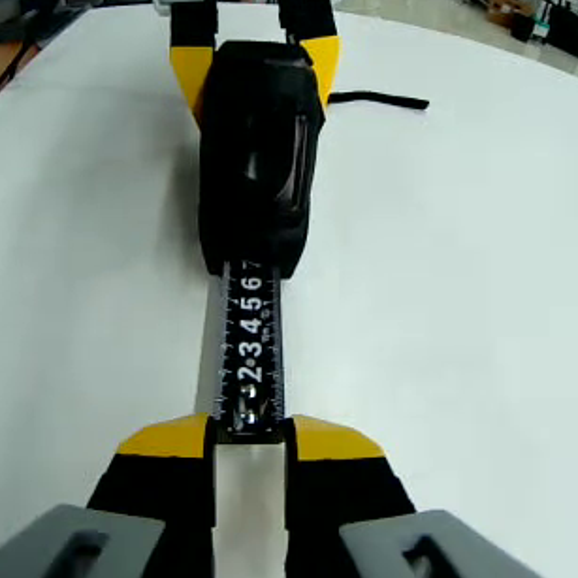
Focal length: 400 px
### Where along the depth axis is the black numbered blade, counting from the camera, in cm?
Approximately 12.0 centimeters.

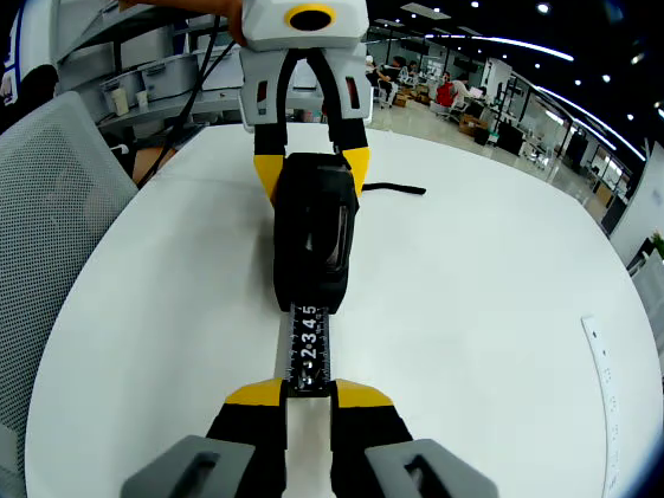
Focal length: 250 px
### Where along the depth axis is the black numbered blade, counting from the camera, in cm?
Approximately 11.9 centimeters.

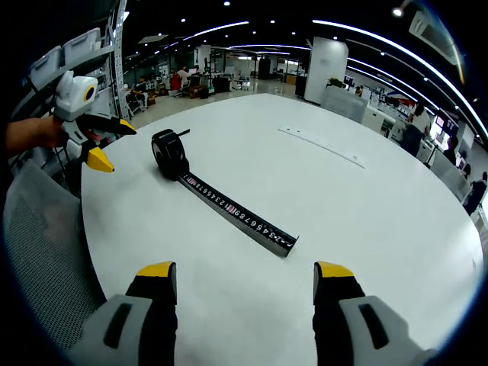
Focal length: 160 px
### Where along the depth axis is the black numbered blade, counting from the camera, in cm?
Approximately 20.8 centimeters.

